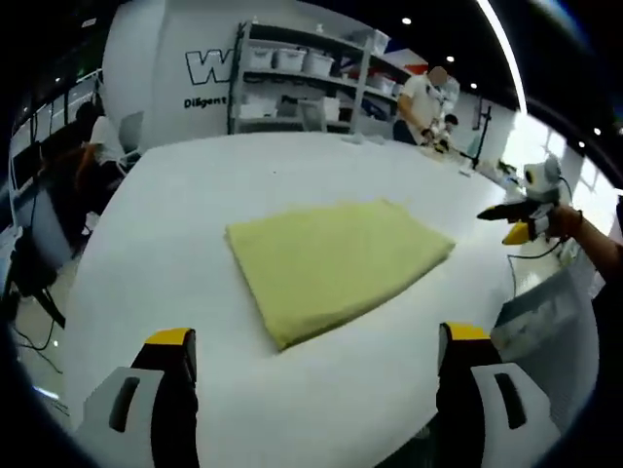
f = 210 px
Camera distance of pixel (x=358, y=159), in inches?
30.3 inches.

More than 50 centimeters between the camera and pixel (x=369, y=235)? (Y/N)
N.

